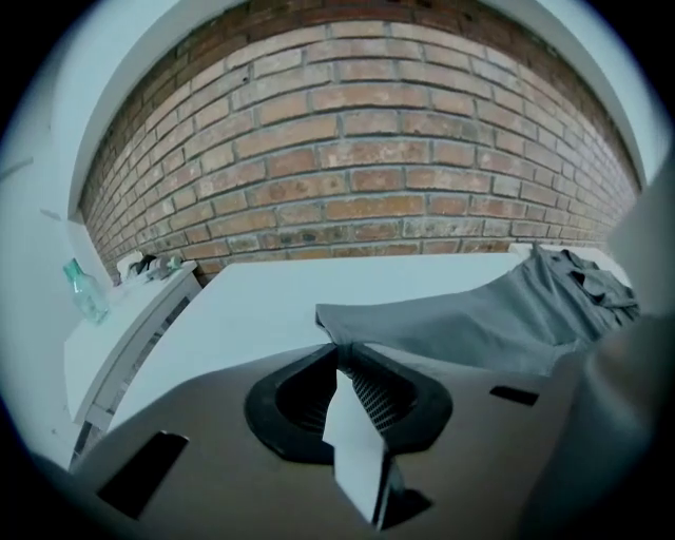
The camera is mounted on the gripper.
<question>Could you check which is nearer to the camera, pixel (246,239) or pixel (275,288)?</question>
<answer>pixel (275,288)</answer>
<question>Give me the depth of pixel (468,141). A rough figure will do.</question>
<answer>~9 inches</answer>
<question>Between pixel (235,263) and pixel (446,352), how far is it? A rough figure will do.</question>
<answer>~22 inches</answer>
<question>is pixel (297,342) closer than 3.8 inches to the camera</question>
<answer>no</answer>
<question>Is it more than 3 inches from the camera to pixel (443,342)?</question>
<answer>yes</answer>
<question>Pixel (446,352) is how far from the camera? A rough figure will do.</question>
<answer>~6 inches</answer>
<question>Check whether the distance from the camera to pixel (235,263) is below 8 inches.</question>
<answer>no</answer>
